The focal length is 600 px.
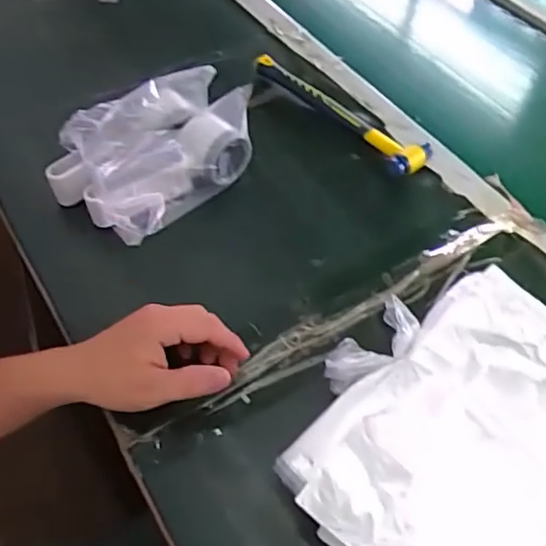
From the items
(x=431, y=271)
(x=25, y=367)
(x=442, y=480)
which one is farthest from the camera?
(x=431, y=271)

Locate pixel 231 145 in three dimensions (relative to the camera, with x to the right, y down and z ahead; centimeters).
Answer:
(-4.1, -12.6, 59.2)

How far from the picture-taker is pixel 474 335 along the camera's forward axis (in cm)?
44.3

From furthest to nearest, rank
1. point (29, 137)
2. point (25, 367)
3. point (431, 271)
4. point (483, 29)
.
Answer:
point (483, 29)
point (29, 137)
point (431, 271)
point (25, 367)

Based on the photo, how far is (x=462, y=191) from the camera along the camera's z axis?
622 mm

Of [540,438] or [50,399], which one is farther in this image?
[50,399]

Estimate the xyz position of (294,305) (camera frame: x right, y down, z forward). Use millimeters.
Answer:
(19, 29, 533)

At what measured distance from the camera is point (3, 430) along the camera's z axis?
1.528 ft

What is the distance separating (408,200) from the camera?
2.000ft

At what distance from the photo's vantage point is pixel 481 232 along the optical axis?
586 millimetres

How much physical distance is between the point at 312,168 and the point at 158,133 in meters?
0.17

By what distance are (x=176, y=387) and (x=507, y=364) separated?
9.43 inches

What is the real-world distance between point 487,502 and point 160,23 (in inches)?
28.78

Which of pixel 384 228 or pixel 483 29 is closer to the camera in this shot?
pixel 384 228

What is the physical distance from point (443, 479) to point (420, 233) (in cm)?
26.6

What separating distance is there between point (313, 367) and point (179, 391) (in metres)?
0.12

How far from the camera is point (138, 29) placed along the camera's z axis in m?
0.82

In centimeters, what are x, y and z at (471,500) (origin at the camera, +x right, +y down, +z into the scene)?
(12.8, 14.7, 38.3)

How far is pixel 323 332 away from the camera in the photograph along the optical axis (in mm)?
513

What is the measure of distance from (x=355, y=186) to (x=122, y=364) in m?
0.32

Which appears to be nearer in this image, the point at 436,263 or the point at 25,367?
the point at 25,367

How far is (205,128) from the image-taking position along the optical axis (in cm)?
59.3

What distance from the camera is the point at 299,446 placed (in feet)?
1.35
